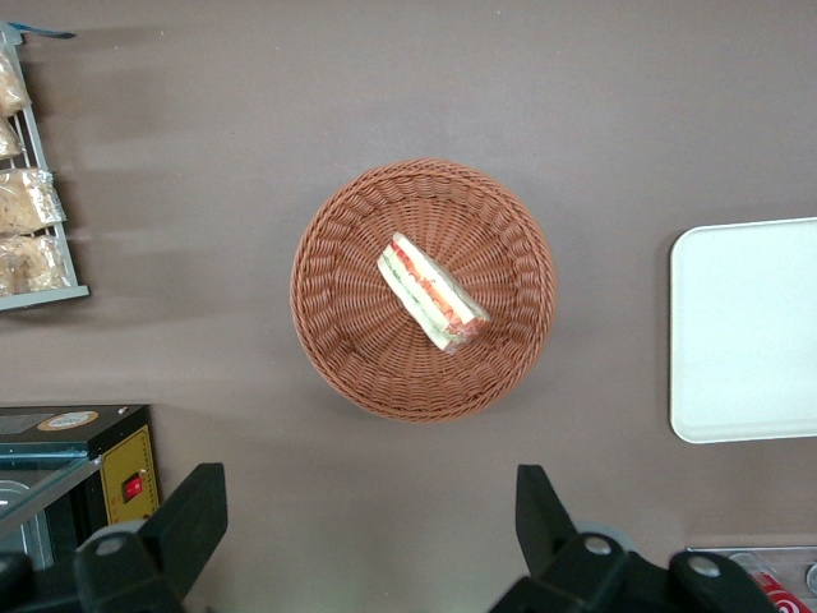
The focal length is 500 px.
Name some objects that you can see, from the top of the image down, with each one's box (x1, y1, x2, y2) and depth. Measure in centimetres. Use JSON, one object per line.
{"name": "gray metal rack", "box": [0, 22, 89, 310], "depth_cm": 58.2}
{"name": "brown wicker basket", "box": [290, 160, 555, 421], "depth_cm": 60.2}
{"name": "plastic wrapped bread", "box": [0, 169, 65, 235], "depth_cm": 56.5}
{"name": "white tray", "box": [670, 217, 817, 443], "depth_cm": 59.3}
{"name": "plastic wrapped bread", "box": [378, 232, 490, 352], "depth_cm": 48.2}
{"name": "plastic wrapped bread", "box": [0, 235, 69, 294], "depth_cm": 57.5}
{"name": "plastic wrapped bread", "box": [0, 250, 17, 298], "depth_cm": 56.9}

